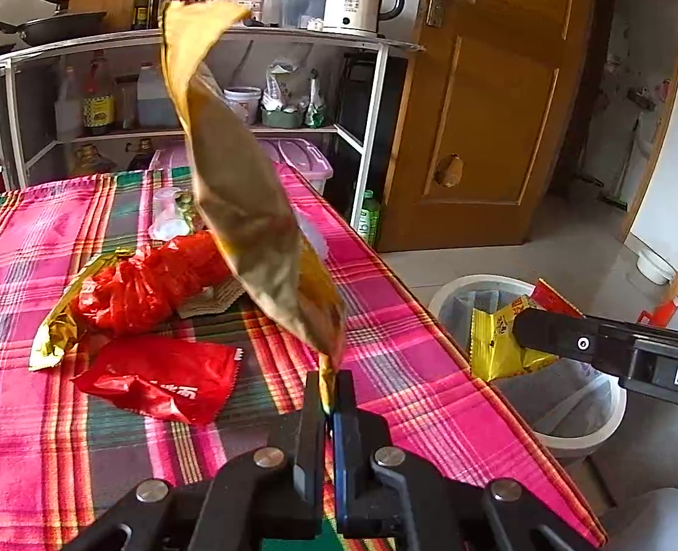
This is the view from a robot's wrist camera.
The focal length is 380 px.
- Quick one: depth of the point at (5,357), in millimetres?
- 181 mm.
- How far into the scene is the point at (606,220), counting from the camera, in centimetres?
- 234.3 cm.
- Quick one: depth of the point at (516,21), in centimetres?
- 95.7 cm.
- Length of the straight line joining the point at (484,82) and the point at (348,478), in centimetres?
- 130.8 cm.
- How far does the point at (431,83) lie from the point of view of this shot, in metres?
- 1.029 m.
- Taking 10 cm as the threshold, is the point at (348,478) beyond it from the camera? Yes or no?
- No.
